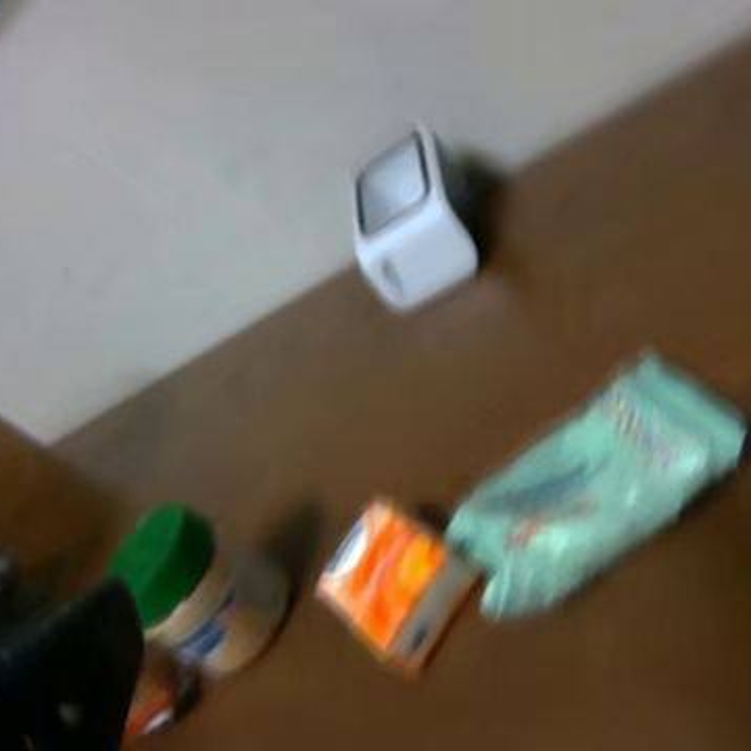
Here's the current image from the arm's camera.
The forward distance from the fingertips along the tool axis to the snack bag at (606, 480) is 15.8 centimeters.
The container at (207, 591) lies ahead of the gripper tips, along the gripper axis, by 20.1 centimeters.
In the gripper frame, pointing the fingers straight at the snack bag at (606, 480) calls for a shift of 5.6 centimeters right and 8.1 centimeters down.
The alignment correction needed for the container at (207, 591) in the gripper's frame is 13.5 centimeters left and 18.0 centimeters down.
